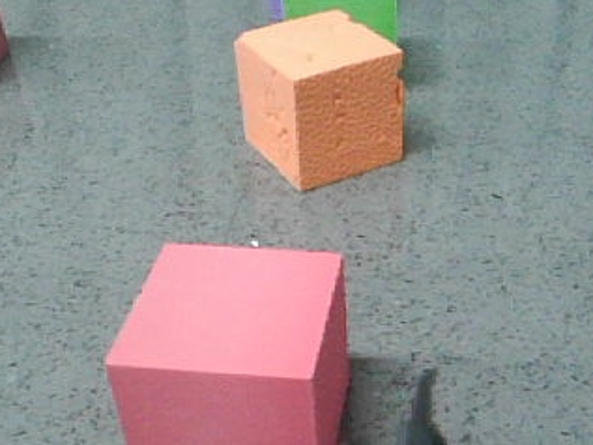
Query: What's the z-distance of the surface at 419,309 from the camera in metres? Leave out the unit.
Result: 0.372
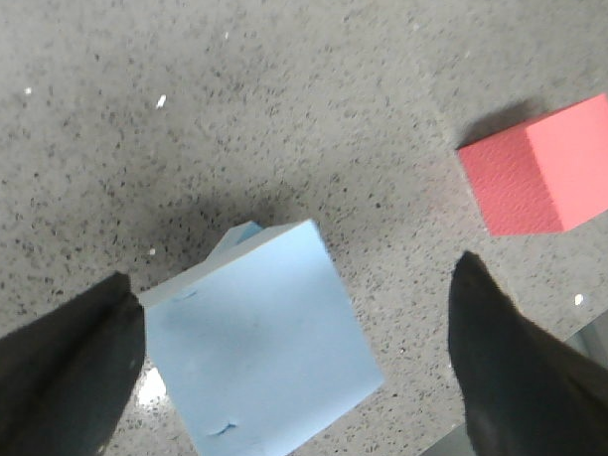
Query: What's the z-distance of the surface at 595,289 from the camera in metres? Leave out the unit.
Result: 0.339
